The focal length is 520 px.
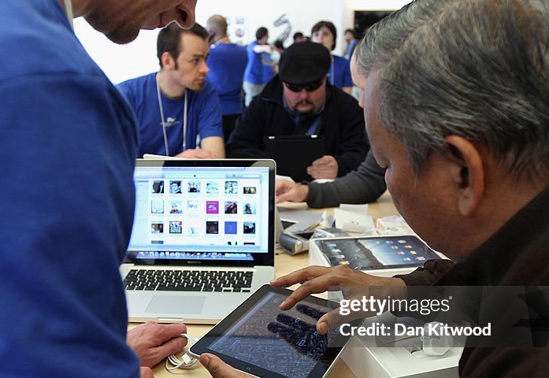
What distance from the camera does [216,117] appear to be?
117 inches

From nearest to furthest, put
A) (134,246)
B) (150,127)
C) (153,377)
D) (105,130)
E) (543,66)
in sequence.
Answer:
(105,130)
(543,66)
(153,377)
(134,246)
(150,127)

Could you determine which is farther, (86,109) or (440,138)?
(440,138)

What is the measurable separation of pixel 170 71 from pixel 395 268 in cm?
197

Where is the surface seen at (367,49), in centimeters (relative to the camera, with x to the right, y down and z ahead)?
(12, -18, 71)

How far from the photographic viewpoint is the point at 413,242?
1.46 m

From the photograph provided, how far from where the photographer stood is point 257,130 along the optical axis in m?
3.05

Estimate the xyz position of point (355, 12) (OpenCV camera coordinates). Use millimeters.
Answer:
(1794, -3924, 11917)

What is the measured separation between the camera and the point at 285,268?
1.52m

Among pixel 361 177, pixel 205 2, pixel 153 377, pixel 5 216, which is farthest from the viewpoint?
pixel 205 2

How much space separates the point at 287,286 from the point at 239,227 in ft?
1.21

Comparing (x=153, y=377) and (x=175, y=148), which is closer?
(x=153, y=377)

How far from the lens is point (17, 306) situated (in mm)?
357

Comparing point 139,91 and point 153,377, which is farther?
point 139,91

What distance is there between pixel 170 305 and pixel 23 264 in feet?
2.99

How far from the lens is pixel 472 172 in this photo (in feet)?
2.01

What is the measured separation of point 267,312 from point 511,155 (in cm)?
63

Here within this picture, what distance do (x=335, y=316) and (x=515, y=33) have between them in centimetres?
60

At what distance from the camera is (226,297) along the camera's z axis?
1.27m

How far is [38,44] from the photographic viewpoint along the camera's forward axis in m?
0.38

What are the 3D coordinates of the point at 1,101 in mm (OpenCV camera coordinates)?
(-191, -61, 357)

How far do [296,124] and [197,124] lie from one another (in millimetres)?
581

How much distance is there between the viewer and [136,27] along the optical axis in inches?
26.2
